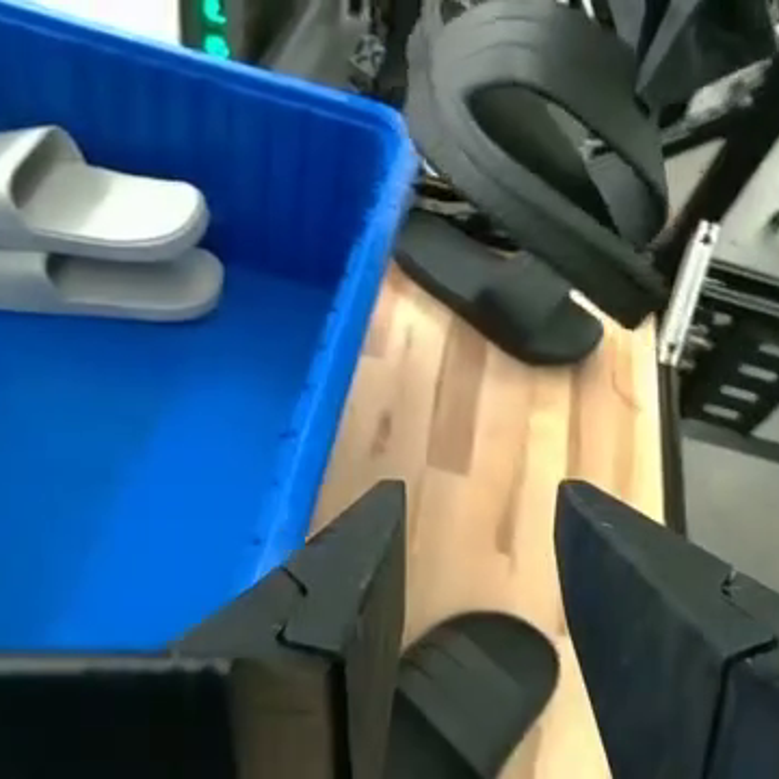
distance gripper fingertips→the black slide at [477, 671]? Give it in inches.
15.3
